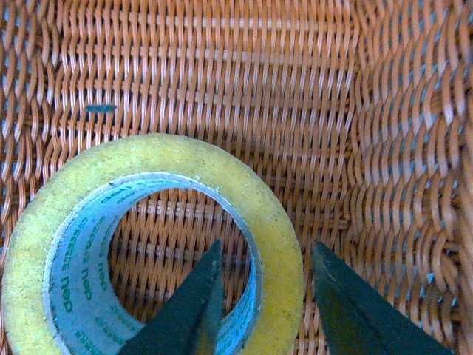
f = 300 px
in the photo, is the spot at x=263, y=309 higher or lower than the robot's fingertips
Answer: lower
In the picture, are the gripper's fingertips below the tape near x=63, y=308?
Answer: no
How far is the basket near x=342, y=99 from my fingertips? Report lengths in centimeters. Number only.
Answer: 10.1
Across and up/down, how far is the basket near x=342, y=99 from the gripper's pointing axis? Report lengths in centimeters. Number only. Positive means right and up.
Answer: (4.9, 2.9)
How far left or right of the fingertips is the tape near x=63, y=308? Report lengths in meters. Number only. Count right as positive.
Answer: -0.072
